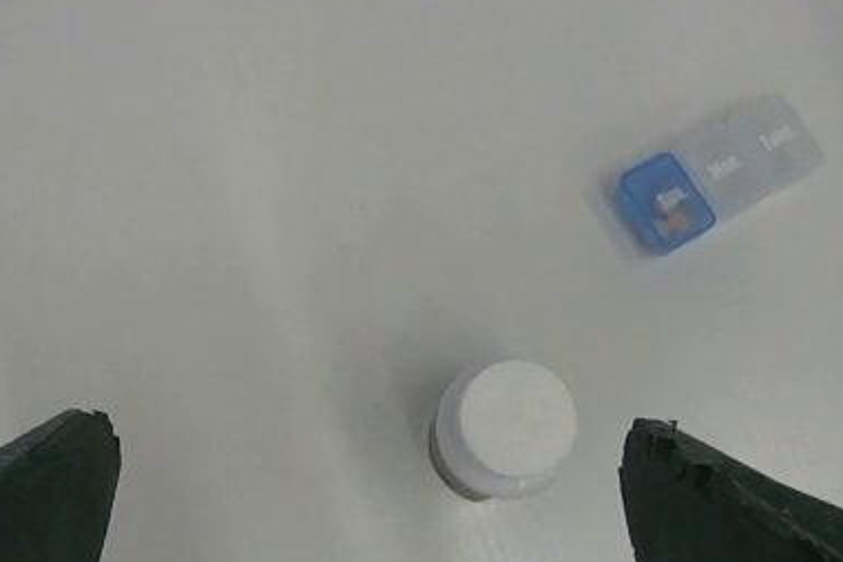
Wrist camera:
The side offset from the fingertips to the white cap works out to 4 centimeters right.
